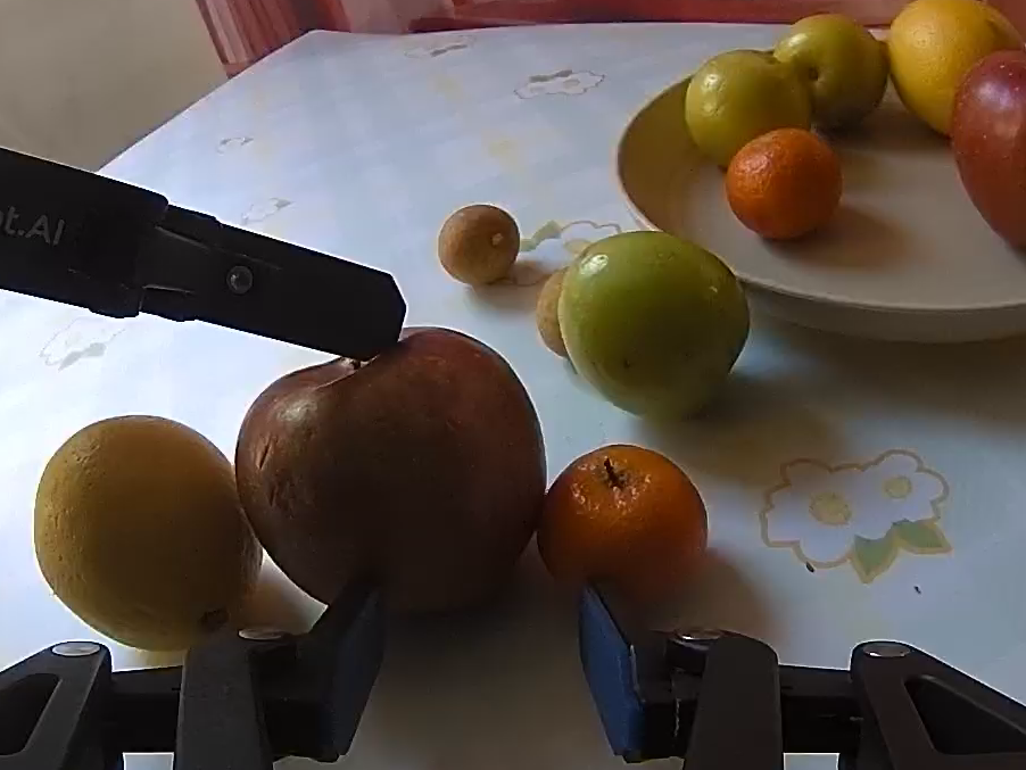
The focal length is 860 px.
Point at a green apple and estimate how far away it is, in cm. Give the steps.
Pixel: (653, 316)
Endpoints: (565, 274), (732, 367)
Size in the image = sqrt((732 - 565)^2 + (367 - 274)^2) = 191 px
Physical size ≈ 4.6 cm
Depth = focal length * physical size / size in the image = 860 * 4.6 / 191 = 20.7 cm
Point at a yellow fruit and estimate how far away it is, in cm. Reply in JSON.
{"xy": [937, 39], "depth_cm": 25.7}
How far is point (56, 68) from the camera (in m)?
0.907
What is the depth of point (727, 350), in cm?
20.0
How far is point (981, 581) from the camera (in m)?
0.158
